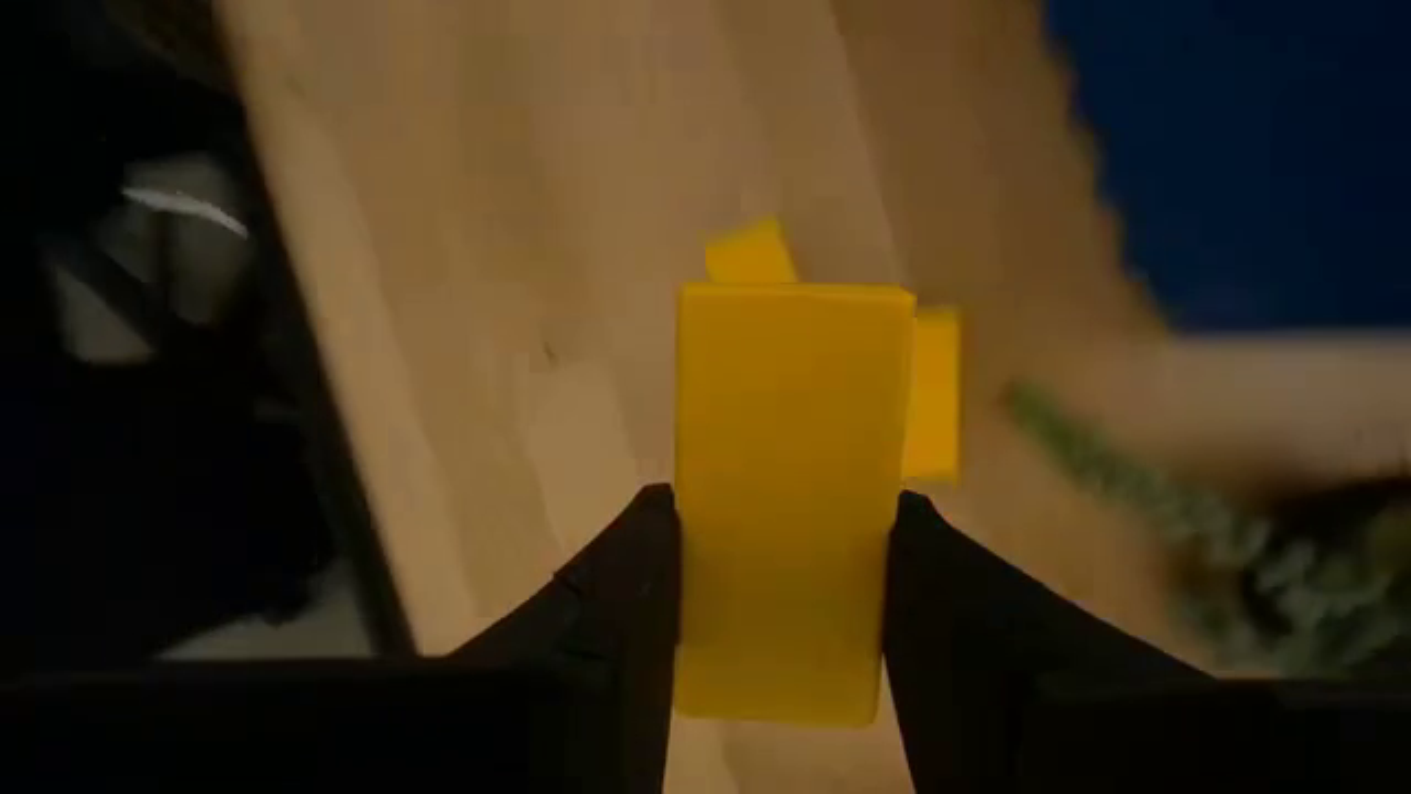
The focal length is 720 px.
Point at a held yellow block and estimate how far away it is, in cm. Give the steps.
Pixel: (788, 442)
Edges: (787, 719), (796, 286)
Span in pixels = sqrt((796 - 787)**2 + (719 - 286)**2) = 433 px
Physical span ~ 5.9 cm
Depth = focal length * physical span / span in pixels = 720 * 5.9 / 433 = 9.8 cm
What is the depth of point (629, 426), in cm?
29.8
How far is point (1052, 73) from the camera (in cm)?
27.9
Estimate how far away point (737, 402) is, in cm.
9.2
